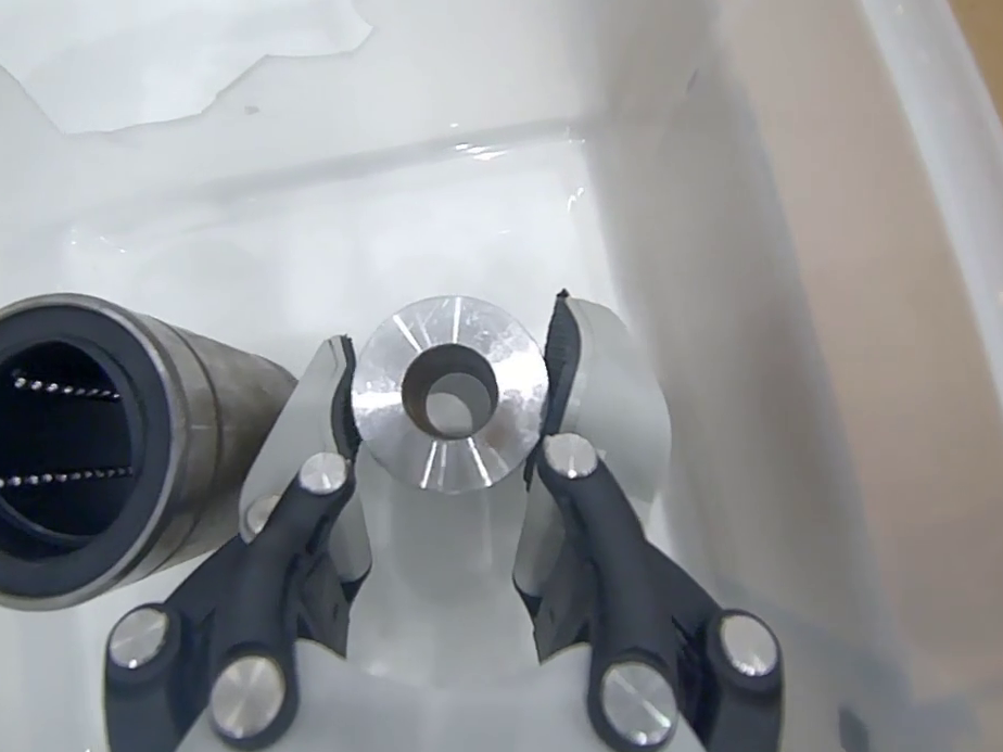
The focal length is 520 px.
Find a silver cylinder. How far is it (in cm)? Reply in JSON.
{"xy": [87, 444], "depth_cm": 10.4}
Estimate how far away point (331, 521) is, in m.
0.083
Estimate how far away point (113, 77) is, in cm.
11.3
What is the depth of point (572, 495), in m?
0.083
